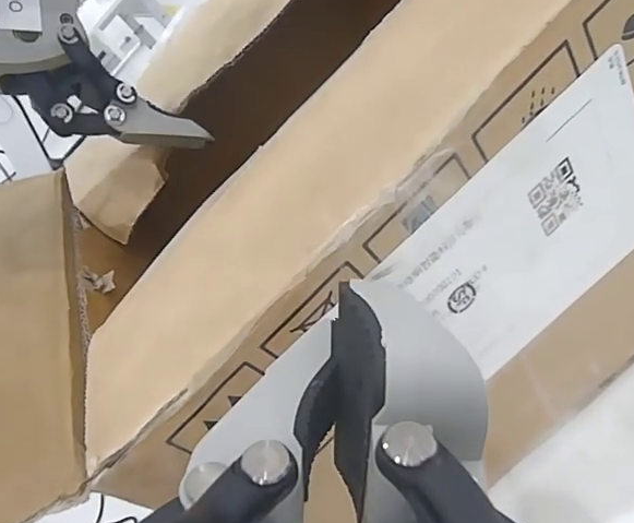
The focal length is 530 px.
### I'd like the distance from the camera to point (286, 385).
Close to 0.103 meters.

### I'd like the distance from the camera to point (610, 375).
Close to 0.209 meters.

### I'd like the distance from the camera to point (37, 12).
Close to 0.248 meters.

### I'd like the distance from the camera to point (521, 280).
Close to 0.161 meters.

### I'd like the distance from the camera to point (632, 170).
Close to 0.159 meters.

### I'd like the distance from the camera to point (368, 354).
Close to 0.095 meters.

